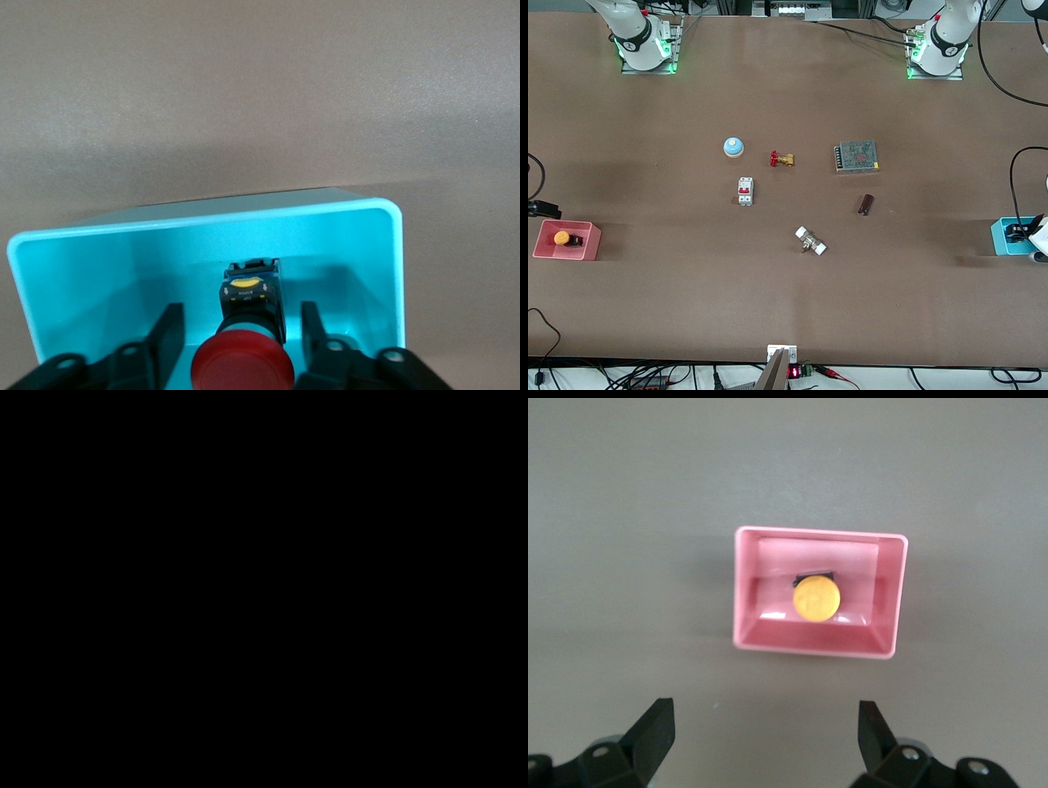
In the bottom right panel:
How far is the tub @ (888, 597) from the end effector fingertips (centimetres)? Just the number. -> 18.1
